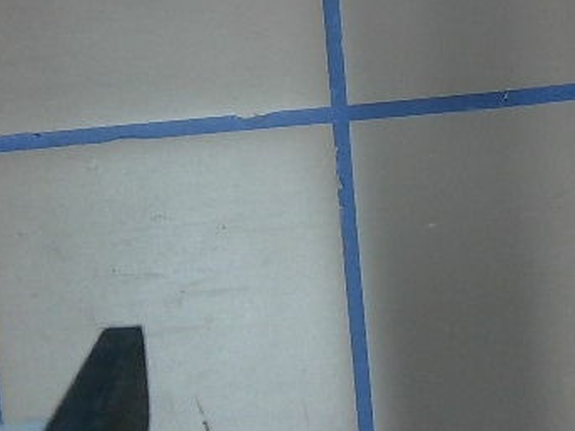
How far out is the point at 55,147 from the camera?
490mm

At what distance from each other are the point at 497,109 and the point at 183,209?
7.95 inches

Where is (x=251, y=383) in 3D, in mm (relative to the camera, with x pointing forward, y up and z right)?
(507, -106, -22)

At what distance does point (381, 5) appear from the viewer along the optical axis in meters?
0.46

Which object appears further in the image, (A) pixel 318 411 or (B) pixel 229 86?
(A) pixel 318 411

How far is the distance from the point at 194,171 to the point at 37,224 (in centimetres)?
10.6

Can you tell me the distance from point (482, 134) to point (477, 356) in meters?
0.14

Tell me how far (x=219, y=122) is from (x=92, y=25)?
97 millimetres

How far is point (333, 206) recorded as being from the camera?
1.582ft

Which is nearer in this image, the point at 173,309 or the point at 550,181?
the point at 550,181

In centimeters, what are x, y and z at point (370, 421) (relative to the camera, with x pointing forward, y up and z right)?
(50.5, -13.0, 5.3)

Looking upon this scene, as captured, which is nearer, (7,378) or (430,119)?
(430,119)

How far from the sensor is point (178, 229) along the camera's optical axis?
49.3cm

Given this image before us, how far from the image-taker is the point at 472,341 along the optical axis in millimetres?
490

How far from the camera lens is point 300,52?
1.532 ft

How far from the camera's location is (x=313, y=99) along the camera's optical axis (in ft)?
1.55

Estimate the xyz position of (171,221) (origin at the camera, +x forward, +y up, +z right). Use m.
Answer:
(0.493, -0.003, -0.072)

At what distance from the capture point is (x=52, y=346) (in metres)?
0.51

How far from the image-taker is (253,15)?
46.5 centimetres

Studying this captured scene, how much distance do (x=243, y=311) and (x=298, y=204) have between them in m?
0.08

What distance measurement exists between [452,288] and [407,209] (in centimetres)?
5.7
